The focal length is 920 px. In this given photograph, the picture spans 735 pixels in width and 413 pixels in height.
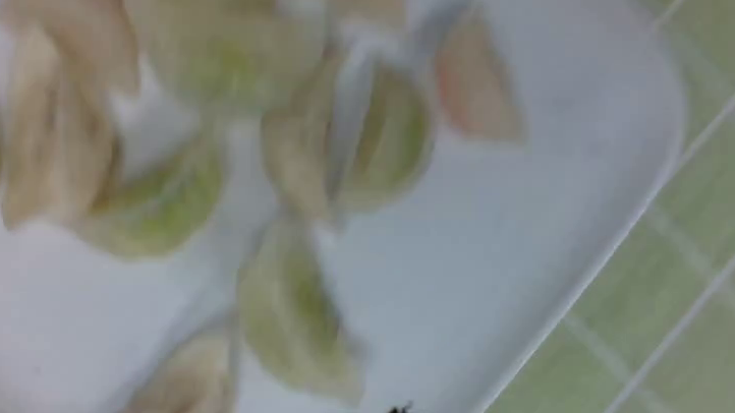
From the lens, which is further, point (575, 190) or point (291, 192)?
point (575, 190)

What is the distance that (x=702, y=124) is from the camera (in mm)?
341

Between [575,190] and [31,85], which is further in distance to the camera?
[575,190]

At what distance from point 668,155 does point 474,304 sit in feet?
0.269

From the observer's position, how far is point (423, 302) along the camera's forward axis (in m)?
0.312

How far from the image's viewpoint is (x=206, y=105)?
280 mm

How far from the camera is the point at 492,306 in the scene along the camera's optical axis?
31.7 centimetres

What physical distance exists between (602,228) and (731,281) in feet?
0.203

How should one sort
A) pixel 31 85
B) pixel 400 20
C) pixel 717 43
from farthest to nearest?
pixel 717 43 → pixel 400 20 → pixel 31 85

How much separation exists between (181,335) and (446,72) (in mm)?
123

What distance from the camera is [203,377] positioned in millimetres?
294

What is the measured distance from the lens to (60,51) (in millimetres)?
276

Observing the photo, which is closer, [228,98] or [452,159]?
[228,98]

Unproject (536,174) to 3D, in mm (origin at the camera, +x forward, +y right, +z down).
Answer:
(322, 59, -11)

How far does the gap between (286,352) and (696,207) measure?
0.161m

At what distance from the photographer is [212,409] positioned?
0.965 feet

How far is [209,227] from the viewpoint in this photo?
0.289 meters

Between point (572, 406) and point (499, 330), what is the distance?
0.136ft

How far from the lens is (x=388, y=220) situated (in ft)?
1.019

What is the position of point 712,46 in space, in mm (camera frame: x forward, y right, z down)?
(342, 126, -58)

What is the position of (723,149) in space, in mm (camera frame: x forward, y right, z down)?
(344, 131, -21)

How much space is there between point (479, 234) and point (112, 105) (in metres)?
0.129

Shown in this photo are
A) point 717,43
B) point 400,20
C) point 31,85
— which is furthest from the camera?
point 717,43
